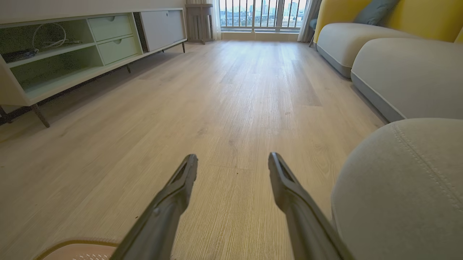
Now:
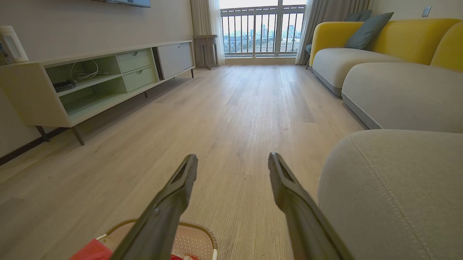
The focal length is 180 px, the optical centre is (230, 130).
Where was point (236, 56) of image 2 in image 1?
[233, 30]
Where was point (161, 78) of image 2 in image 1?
[145, 50]
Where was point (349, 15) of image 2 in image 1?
out of view
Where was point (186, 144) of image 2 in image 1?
[169, 129]
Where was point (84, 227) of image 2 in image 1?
[32, 234]
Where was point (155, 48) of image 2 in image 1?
[137, 13]
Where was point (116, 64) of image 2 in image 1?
[87, 30]
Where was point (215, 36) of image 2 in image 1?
[210, 5]
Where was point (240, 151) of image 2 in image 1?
[232, 139]
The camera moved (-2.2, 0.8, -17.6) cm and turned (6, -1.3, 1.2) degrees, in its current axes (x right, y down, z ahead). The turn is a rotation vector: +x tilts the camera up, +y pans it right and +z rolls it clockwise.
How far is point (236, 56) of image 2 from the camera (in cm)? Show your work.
Match in image 1: (233, 30)
Lens distortion: small
With the camera's turn undone = (233, 30) rotated by (-6, 1.3, -1.2) degrees = (235, 53)
Disparity in y = 53 - 56 = -3 px, too small to triangulate
Estimated depth ≈ 411.4 cm
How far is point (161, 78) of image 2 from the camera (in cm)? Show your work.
Match in image 1: (145, 50)
Lens distortion: small
With the camera's turn undone = (145, 50) rotated by (-6, 1.3, -1.2) degrees = (152, 74)
Disparity in x = 152 - 161 = -9 px, too small to triangulate
Estimated depth ≈ 194.0 cm
